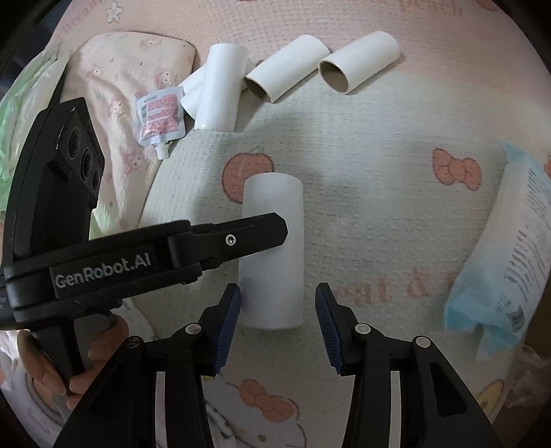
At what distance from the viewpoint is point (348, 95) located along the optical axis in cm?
17.1

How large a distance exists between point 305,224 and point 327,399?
137 millimetres

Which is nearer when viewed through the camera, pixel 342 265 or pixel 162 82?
pixel 342 265

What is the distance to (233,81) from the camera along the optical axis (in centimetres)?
17.0

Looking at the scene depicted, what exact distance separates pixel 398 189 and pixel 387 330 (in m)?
0.10

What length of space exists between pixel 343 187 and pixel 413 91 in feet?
0.47

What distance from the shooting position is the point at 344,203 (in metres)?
0.15

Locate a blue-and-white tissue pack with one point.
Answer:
(506, 269)

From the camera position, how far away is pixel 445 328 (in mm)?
102

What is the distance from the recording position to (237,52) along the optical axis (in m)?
0.15

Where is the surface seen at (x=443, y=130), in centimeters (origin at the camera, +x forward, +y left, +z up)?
(13.2, -15.3, 9.2)

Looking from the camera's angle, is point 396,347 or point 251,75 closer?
point 396,347

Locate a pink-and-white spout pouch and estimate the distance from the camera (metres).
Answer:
(159,115), 0.212 metres

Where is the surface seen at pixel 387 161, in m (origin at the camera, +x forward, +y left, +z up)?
(0.145, -0.089, 0.055)

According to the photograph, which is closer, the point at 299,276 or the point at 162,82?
the point at 299,276

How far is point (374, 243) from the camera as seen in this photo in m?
0.14

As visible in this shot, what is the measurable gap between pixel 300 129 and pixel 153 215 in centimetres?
18.6

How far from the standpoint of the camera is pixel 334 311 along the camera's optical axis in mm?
90

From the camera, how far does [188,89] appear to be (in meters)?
0.21
